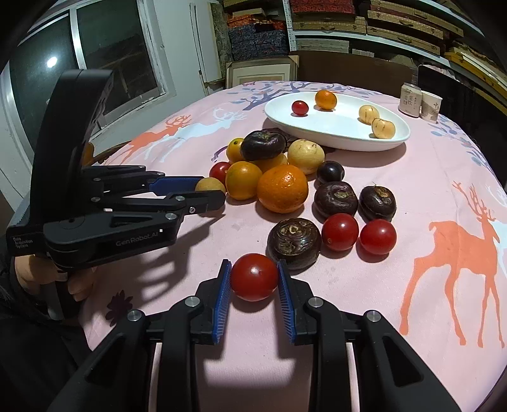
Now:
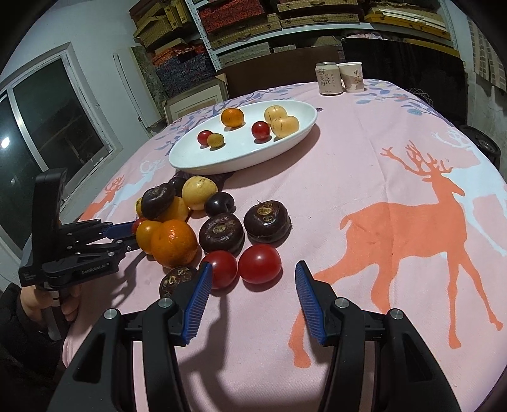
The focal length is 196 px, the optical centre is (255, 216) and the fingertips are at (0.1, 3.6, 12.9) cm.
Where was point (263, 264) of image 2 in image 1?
[384, 238]
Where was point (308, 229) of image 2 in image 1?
[406, 222]
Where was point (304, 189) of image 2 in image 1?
[400, 189]
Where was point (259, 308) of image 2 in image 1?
[375, 277]
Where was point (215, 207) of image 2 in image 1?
[332, 174]
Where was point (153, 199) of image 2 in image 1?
[259, 142]
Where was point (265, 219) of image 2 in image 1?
[384, 201]
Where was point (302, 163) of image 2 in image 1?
[395, 167]
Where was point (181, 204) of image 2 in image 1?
[284, 161]
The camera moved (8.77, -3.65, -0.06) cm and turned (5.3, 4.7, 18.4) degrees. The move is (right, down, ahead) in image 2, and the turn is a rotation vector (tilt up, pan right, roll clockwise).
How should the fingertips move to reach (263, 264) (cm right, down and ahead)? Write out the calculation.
Match in image 1: (384, 238)
Lens distortion: too large to triangulate
Estimated depth ≈ 13.0 cm
Right of the camera = (x − centre x) × depth / focal length = (263 − 255) × 13.0 / 196 = 0.5 cm
Down from the camera = (y − centre y) × depth / focal length = (264 − 216) × 13.0 / 196 = 3.2 cm
From the fingertips = (right, down, depth) − fingertips = (0.5, 3.2, 13.0) − (0.1, 3.6, 12.9) = (0.4, -0.4, 0.1) cm
Between the fingers? yes
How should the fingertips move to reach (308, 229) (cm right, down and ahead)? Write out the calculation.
Match in image 1: (406, 222)
Lens distortion: too large to triangulate
Estimated depth ≈ 16.1 cm
Right of the camera = (x − centre x) × depth / focal length = (308 − 255) × 16.1 / 196 = 4.4 cm
Down from the camera = (y − centre y) × depth / focal length = (229 − 216) × 16.1 / 196 = 1.1 cm
From the fingertips = (right, down, depth) − fingertips = (4.4, 1.1, 16.1) − (0.1, 3.6, 12.9) = (4.3, -2.5, 3.2) cm
Between the fingers? no
